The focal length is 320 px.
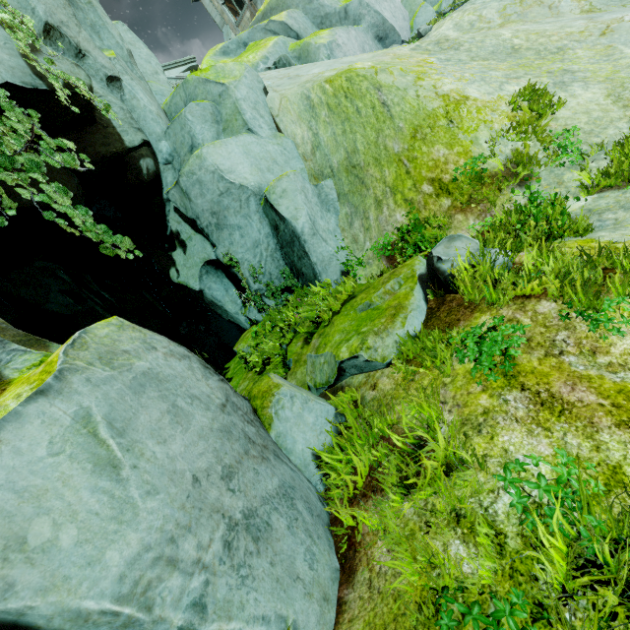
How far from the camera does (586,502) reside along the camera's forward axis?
1884 millimetres

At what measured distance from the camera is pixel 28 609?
1.12 metres

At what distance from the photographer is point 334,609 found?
197 cm

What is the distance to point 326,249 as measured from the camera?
300 inches

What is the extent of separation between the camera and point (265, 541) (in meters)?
1.96

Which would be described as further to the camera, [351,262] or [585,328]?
[351,262]

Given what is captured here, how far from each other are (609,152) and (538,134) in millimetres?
1152

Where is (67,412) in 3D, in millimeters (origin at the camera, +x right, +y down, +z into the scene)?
(-1198, 474, 1524)

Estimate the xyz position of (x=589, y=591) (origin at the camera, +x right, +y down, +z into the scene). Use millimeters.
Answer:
(1334, 1344, 1533)

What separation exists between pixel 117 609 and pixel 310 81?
10.2 meters

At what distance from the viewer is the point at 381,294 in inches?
193

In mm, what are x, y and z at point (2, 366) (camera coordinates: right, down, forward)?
(-2058, 340, 2074)

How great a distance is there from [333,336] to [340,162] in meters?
4.96

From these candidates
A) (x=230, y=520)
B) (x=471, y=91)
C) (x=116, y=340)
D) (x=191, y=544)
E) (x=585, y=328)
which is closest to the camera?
(x=191, y=544)

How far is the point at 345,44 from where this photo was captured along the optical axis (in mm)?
16578

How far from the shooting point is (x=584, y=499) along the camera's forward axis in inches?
74.5

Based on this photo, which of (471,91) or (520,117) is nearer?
(520,117)

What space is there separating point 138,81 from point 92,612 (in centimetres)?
1058

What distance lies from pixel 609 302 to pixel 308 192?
6.21m

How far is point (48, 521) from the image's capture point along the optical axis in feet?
4.24

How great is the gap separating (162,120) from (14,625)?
31.6 feet

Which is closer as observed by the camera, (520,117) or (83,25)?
(520,117)

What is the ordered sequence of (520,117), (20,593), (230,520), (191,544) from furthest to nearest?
1. (520,117)
2. (230,520)
3. (191,544)
4. (20,593)
